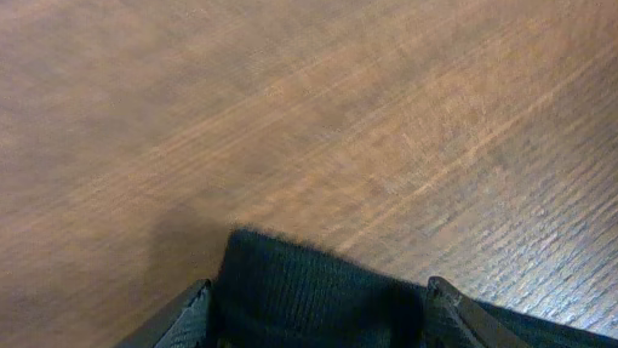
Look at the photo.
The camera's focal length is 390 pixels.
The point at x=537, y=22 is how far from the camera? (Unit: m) That's 0.154 metres.
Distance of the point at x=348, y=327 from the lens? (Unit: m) Looks like 0.106 metres.
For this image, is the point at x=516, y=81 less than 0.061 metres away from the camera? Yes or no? No
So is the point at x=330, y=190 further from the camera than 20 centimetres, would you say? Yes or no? No
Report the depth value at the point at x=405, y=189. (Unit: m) 0.126 metres from the camera.
